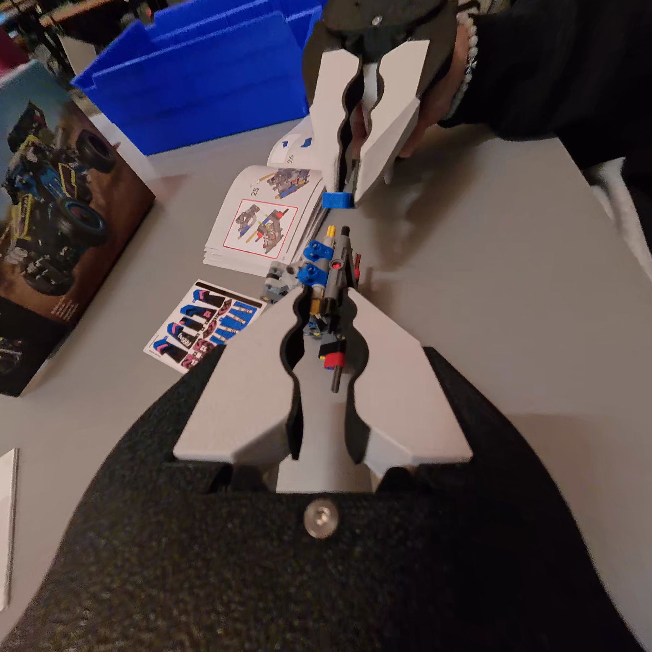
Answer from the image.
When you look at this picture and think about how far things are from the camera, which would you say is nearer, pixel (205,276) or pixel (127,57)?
pixel (205,276)
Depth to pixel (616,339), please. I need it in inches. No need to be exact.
6
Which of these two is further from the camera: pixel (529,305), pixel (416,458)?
pixel (529,305)
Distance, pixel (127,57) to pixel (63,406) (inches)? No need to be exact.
20
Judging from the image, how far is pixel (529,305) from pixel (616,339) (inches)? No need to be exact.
2
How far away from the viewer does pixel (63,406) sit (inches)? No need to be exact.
9
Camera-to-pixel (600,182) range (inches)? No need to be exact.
11
